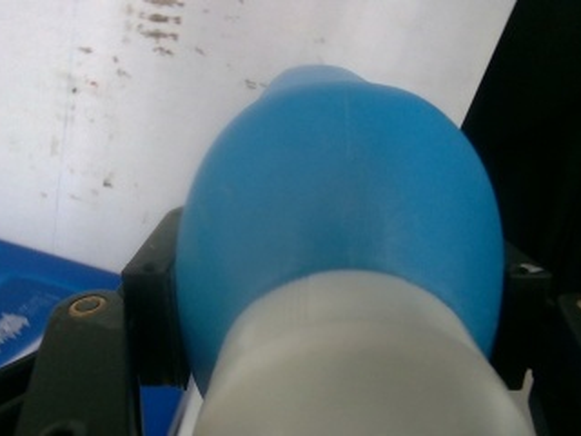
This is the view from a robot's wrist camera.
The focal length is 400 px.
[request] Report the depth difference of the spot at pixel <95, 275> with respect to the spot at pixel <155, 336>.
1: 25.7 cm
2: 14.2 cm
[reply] 1: 25.7 cm
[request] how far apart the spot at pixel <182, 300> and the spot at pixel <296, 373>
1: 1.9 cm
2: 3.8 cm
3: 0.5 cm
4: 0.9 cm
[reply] 2: 3.8 cm
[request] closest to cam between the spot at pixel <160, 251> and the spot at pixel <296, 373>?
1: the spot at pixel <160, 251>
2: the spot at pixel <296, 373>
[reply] 2: the spot at pixel <296, 373>
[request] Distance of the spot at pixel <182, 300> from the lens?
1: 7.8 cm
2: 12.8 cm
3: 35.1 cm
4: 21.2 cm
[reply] 1: 7.8 cm
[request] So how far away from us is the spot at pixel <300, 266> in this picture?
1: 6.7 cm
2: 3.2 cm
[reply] 1: 6.7 cm
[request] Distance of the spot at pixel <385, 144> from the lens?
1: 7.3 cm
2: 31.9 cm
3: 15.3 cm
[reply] 1: 7.3 cm
